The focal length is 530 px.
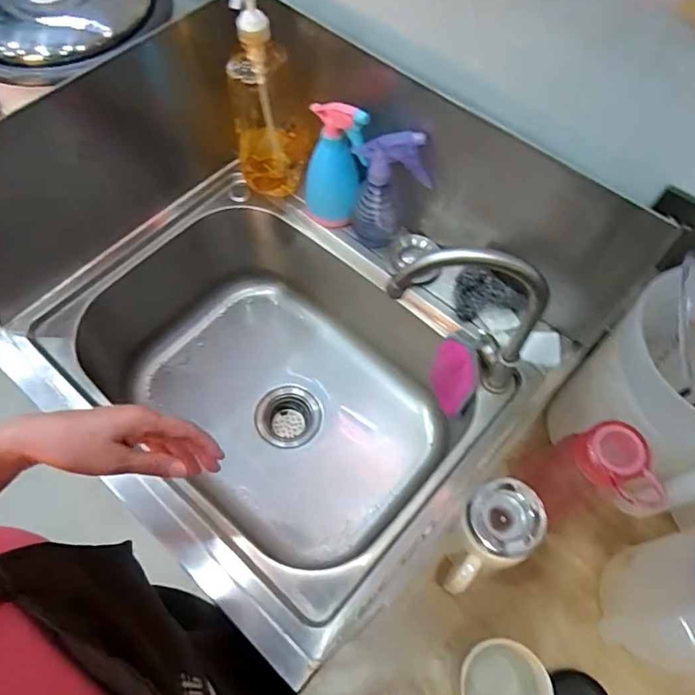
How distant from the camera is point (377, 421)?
0.896 m

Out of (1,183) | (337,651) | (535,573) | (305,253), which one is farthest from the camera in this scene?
(305,253)

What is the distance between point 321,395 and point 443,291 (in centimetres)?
29.4

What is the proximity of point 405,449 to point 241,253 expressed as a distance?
17.64 inches

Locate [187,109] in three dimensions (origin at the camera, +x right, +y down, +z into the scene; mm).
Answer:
(-224, -333, 747)

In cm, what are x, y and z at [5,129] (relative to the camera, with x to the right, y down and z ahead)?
(-42.5, -27.1, 66.1)

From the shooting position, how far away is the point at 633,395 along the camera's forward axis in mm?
511

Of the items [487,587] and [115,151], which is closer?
[487,587]

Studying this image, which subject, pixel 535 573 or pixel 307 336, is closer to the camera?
pixel 535 573

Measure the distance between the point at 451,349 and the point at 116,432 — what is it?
1.490 feet

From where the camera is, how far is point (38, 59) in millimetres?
654

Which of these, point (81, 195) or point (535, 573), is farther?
point (81, 195)

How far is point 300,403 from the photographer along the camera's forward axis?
95.8cm

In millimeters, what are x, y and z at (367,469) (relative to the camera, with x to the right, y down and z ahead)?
(32, 199, 857)

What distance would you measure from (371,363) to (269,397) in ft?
0.631

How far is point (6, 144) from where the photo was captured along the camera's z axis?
67.9 cm

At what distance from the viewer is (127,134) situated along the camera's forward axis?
0.739 m

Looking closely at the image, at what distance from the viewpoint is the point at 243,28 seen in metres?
0.650

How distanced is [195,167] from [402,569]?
65.6cm

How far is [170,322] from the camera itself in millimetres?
976

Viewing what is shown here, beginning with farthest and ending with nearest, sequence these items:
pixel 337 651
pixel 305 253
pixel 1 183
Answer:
pixel 305 253 > pixel 1 183 > pixel 337 651

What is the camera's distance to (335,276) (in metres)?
0.964

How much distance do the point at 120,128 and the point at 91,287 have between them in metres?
0.223
